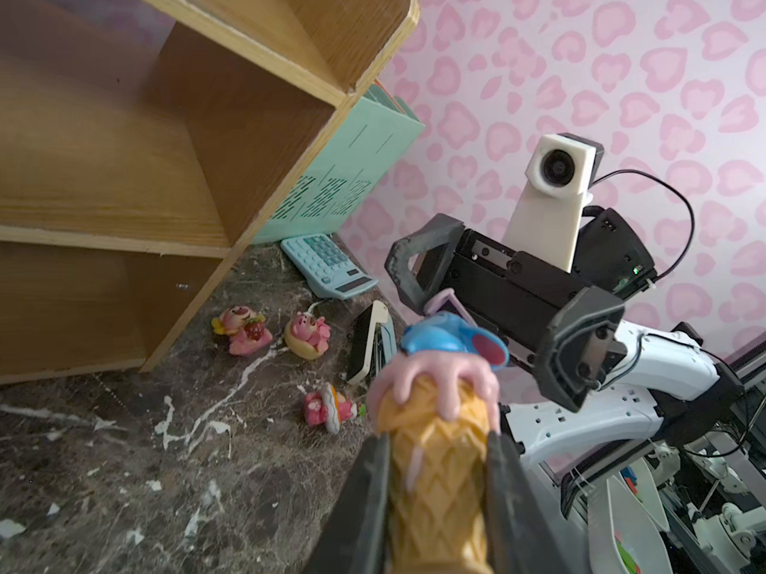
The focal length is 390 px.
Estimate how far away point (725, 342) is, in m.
0.68
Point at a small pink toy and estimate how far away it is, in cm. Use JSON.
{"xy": [242, 325], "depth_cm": 45.5}
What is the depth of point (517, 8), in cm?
72.5
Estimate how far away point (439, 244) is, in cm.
24.6
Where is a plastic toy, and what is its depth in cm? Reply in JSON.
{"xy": [328, 407], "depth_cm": 45.6}
